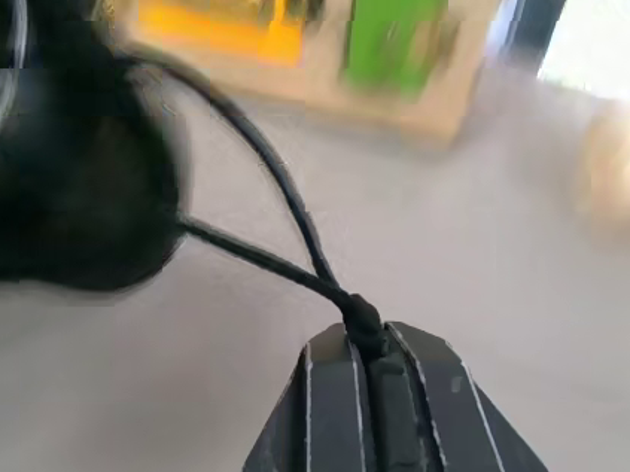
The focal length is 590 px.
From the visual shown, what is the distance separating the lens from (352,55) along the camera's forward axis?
0.328 metres

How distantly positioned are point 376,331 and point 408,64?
0.262 meters

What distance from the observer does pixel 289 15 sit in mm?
328

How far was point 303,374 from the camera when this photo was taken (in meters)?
0.077

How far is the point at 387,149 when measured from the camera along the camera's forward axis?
0.358 m

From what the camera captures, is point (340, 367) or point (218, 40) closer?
point (340, 367)

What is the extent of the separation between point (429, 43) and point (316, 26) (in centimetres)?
6.1

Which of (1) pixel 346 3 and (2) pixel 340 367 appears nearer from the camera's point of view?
(2) pixel 340 367

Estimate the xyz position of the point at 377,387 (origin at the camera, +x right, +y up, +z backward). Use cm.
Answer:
(0.8, -2.0, -7.5)

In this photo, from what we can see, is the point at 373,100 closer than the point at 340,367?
No

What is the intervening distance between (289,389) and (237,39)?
0.983 ft

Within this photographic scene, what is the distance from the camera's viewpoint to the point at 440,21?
1.013ft

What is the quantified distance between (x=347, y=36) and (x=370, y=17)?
0.051ft

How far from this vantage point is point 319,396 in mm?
71

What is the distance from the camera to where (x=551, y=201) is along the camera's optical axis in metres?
0.335

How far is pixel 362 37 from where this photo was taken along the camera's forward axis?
322 millimetres

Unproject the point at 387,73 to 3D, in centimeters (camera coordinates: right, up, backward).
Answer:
(3.9, 8.7, -32.8)

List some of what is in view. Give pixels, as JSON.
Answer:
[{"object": "thin black cord", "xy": [297, 207]}]
